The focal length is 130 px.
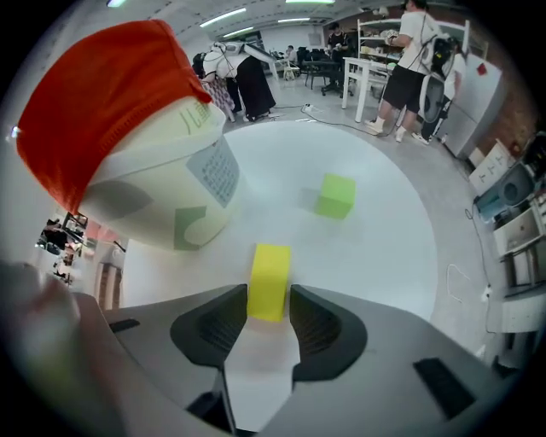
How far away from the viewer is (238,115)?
167.2cm

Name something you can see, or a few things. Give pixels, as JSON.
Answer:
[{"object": "green block", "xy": [335, 195]}, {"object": "yellow block", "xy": [270, 281]}, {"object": "container", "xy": [162, 192]}]

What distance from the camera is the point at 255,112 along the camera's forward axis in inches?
56.68
